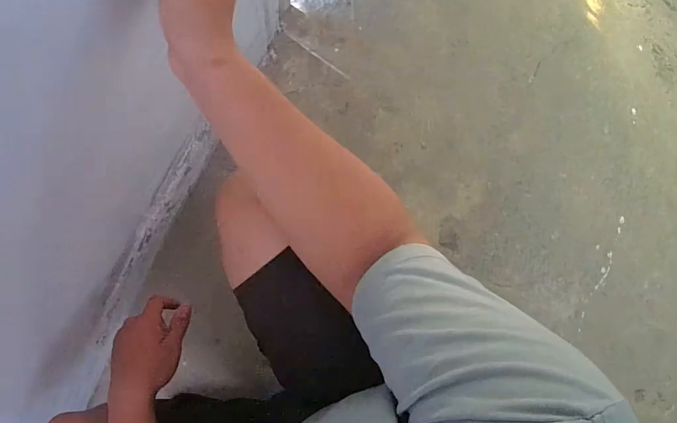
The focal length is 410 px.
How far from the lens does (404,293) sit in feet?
0.89

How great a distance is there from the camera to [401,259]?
0.992 feet

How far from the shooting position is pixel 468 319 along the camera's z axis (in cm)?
23.5

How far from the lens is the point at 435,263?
29.1 centimetres

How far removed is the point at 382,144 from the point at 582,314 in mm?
637

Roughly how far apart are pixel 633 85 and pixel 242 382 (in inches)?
47.60

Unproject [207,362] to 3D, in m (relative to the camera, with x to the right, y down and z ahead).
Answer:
(-0.256, 0.308, 0.756)

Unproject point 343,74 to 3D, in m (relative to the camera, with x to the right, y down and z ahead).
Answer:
(0.012, -0.281, 0.812)

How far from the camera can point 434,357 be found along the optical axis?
22.1 centimetres

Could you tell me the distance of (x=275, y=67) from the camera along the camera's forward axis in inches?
31.32

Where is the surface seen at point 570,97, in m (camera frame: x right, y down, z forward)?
(0.580, -0.264, 0.868)

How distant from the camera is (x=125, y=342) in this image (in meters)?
0.40

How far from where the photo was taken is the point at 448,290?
264 mm

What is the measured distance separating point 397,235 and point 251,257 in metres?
0.14

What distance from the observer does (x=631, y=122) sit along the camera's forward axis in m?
0.88
